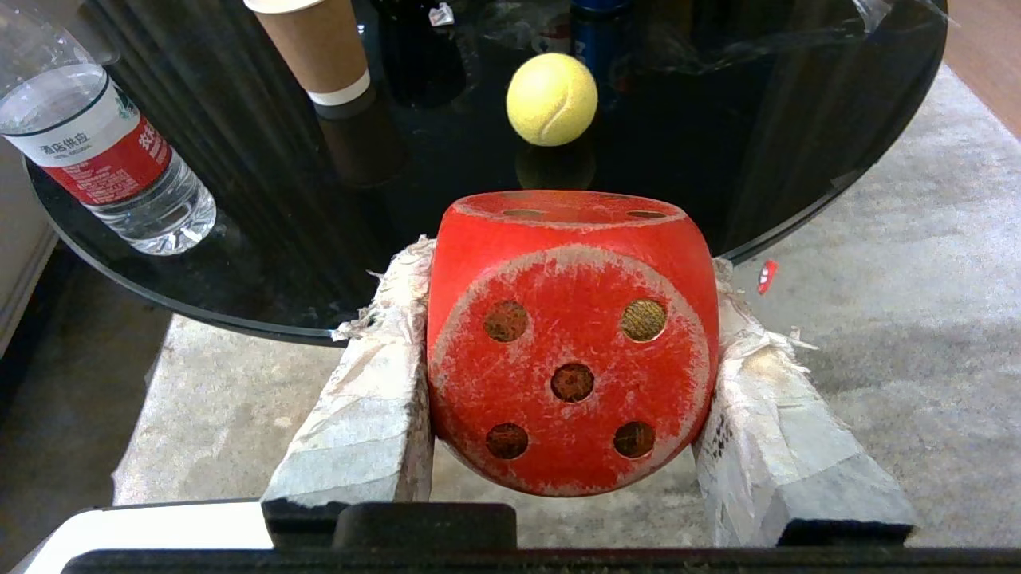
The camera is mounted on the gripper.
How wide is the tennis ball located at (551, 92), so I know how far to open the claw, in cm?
In reality, the tennis ball located at (551, 92) is 6.3 centimetres wide.
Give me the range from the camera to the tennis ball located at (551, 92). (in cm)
The tennis ball located at (551, 92) appears at a camera distance of 34.5 centimetres.
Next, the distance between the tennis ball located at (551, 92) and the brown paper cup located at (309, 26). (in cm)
The real-world distance between the tennis ball located at (551, 92) and the brown paper cup located at (309, 26) is approximately 20.0 centimetres.
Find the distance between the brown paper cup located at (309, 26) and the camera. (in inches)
The range from the camera to the brown paper cup located at (309, 26) is 15.4 inches.
